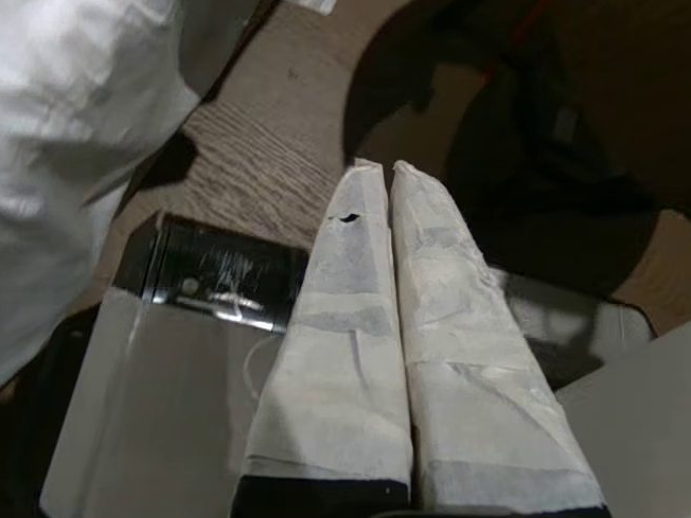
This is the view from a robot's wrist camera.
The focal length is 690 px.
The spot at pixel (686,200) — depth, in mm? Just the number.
500
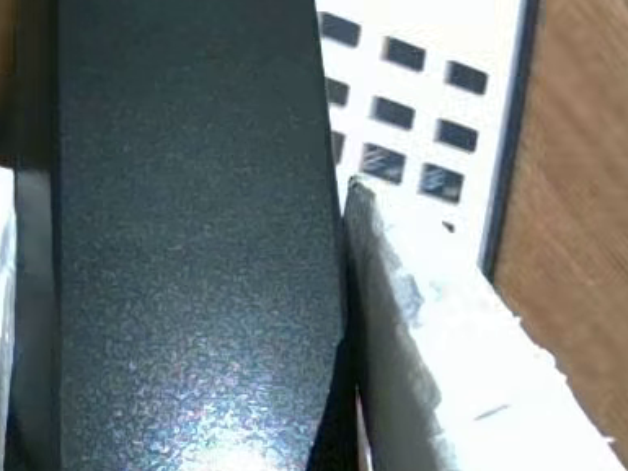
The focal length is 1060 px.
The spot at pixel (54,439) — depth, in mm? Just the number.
108
